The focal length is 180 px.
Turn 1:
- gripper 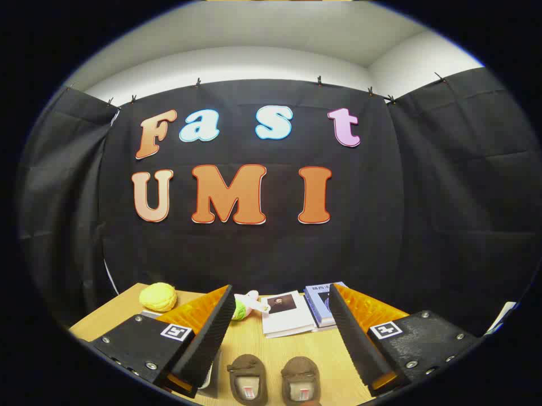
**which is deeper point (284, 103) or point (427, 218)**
Point (284, 103) is the farther one.

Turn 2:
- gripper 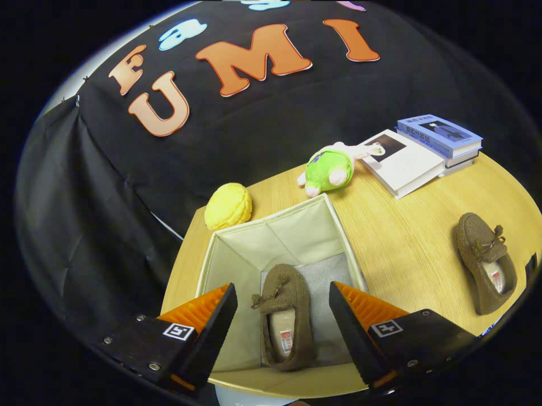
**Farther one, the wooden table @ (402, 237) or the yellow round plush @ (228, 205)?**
The yellow round plush, by depth.

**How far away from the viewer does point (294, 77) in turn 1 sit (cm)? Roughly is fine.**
Point (294, 77) in turn 1 sits about 86 centimetres away.

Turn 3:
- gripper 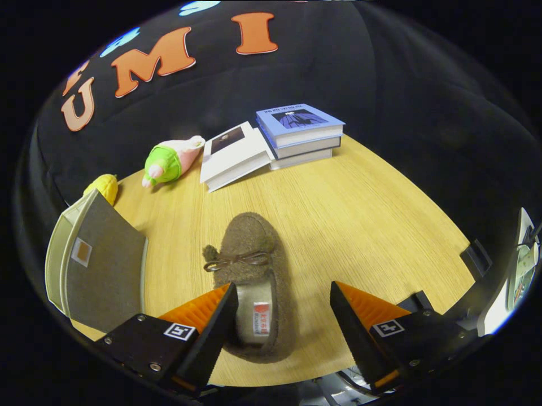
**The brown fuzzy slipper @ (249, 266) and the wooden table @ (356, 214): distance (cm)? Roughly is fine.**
About 20 centimetres, straight-line.

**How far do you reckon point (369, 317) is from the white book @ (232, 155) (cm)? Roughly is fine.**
Approximately 41 centimetres.

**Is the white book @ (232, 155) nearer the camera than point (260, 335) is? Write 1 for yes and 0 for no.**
0

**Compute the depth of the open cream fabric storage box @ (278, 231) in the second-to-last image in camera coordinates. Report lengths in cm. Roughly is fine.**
I'd estimate 27 centimetres.

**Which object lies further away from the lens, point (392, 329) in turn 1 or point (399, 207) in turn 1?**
The more distant is point (399, 207) in turn 1.

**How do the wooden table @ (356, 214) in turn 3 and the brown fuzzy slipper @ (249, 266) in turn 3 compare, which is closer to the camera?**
The nearer one is the brown fuzzy slipper.

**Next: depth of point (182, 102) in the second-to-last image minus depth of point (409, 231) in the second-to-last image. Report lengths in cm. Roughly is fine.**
Point (182, 102) in the second-to-last image is 27 centimetres farther back.

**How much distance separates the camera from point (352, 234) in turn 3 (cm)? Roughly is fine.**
The depth is 25 centimetres.

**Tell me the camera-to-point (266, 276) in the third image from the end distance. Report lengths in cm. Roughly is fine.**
80 centimetres, roughly.

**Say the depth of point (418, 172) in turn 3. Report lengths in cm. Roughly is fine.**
64 centimetres.

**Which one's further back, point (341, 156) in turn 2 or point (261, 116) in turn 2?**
Point (261, 116) in turn 2, by depth.

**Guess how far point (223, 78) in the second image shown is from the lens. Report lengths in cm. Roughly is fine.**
Approximately 49 centimetres.

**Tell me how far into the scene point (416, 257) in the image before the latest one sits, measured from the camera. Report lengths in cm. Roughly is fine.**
Estimated at 23 centimetres.

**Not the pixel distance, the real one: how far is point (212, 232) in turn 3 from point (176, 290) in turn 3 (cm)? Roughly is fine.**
Around 13 centimetres.

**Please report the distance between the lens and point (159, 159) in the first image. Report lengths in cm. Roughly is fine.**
I'd estimate 81 centimetres.

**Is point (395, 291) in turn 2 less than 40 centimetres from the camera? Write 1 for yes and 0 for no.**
1

